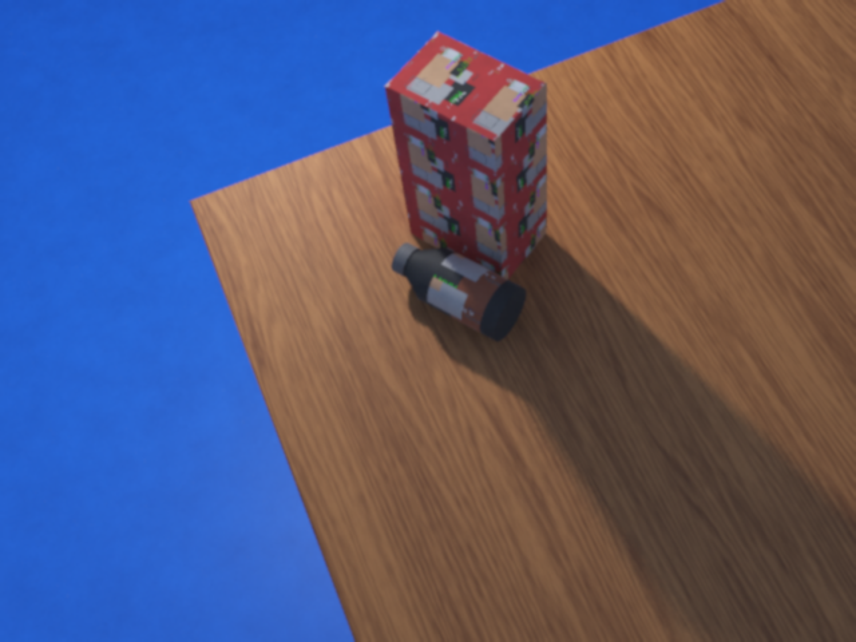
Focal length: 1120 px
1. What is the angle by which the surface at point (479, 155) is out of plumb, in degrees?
~0°.
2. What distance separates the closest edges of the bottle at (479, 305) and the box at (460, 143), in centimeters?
~0.9 centimetres.
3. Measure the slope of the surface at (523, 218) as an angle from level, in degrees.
~90°.
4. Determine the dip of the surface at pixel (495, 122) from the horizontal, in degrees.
~0°.
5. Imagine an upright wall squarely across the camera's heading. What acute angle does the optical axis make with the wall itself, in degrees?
~31°.
